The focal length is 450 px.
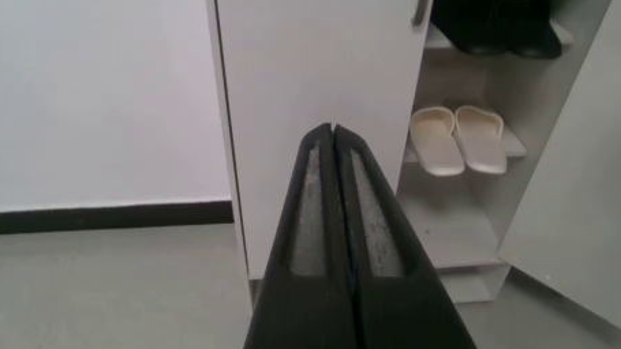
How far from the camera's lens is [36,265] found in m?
0.959

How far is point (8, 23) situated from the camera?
0.707m

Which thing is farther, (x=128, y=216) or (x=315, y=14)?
(x=128, y=216)

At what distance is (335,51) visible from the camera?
50.8cm

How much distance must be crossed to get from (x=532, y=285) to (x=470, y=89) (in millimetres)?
442

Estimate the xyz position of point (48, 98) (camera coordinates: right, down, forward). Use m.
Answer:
(-0.483, -0.140, 0.803)

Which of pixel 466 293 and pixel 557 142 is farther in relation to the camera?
pixel 466 293

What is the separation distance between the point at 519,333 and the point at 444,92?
0.493m

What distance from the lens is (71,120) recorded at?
839mm

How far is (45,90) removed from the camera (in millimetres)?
792

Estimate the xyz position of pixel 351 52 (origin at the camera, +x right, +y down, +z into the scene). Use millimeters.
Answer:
(47, -141, 512)

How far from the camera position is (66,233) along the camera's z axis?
1.017m

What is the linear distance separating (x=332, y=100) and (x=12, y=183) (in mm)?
762

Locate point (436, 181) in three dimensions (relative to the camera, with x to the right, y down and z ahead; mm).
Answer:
(269, 15, 972)

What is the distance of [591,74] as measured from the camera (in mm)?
580

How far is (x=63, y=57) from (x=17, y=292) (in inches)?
20.02

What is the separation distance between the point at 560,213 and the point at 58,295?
0.952 meters

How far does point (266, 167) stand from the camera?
608 mm

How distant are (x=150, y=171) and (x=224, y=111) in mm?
476

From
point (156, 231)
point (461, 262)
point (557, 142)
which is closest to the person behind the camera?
point (557, 142)

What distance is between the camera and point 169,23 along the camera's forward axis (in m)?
0.736

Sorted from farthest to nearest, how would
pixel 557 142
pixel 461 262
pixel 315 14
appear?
pixel 461 262 > pixel 557 142 > pixel 315 14

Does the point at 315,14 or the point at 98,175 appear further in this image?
the point at 98,175
